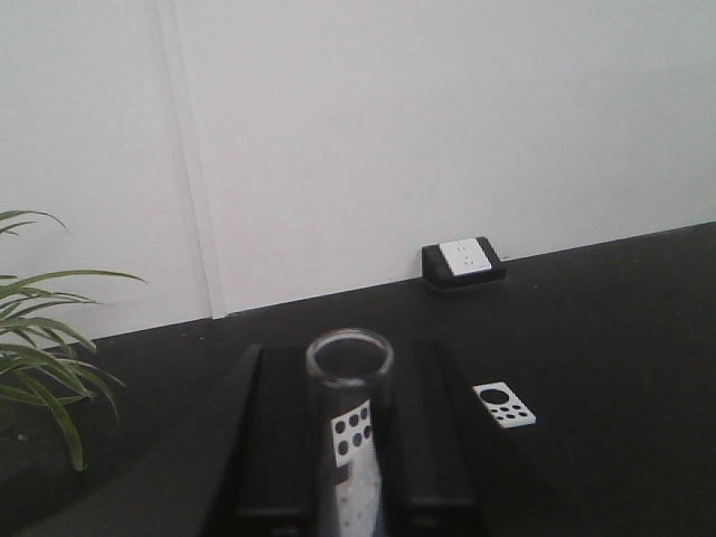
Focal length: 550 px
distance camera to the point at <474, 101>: 1108 millimeters
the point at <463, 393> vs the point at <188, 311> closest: the point at <463, 393>
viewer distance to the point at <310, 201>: 1070 millimeters
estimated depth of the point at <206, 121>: 974 millimeters
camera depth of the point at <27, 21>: 857 millimeters
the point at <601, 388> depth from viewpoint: 759 millimeters
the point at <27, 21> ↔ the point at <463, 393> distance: 987 millimeters
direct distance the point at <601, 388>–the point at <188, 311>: 721 millimeters
